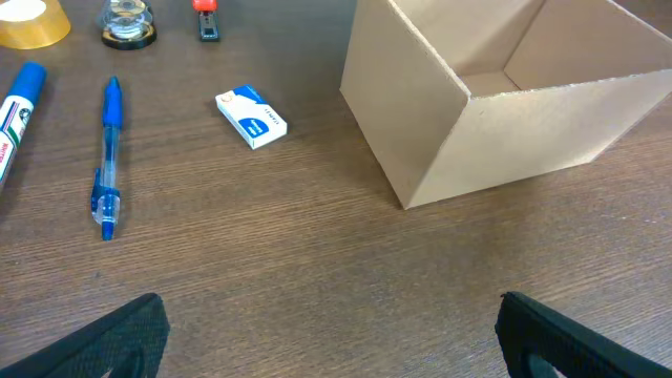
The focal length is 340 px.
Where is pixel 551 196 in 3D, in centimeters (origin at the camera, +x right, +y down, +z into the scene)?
(17.6, 0.6, 27.6)

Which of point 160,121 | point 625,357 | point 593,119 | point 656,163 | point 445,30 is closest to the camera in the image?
point 625,357

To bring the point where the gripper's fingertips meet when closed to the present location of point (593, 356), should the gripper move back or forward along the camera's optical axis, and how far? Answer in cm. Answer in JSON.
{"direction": "back", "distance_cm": 3.3}

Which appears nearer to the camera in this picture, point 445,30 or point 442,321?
point 442,321

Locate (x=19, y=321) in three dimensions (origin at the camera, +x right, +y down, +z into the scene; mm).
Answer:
(-161, 67, 172)

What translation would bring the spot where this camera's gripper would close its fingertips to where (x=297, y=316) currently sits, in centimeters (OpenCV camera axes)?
(-2.1, 3.9, 9.9)

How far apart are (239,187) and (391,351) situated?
14.2 centimetres

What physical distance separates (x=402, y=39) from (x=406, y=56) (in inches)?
0.43

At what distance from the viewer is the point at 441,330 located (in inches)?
7.97

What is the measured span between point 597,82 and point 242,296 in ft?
0.77

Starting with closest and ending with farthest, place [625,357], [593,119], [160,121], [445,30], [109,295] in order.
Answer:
[625,357], [109,295], [593,119], [160,121], [445,30]

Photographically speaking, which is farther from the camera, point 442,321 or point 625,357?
point 442,321

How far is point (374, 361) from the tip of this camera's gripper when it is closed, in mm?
113

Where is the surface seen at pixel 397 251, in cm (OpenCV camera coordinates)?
(4.1, 4.1, 22.7)

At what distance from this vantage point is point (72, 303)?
180 millimetres

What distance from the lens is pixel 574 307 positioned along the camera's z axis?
0.22m

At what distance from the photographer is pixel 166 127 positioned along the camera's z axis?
256 mm

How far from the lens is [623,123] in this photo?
250 millimetres

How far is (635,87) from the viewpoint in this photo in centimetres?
20.8

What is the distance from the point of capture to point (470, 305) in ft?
0.70

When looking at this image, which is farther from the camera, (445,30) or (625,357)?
(445,30)

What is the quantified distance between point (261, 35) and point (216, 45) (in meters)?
0.05

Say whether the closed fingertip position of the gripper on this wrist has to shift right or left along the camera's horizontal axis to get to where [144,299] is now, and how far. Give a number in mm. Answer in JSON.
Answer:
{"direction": "left", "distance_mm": 48}

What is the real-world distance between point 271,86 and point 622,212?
313 mm

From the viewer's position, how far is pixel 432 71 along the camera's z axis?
0.18 metres

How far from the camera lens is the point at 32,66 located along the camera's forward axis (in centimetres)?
25.4

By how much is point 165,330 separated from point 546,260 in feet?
0.81
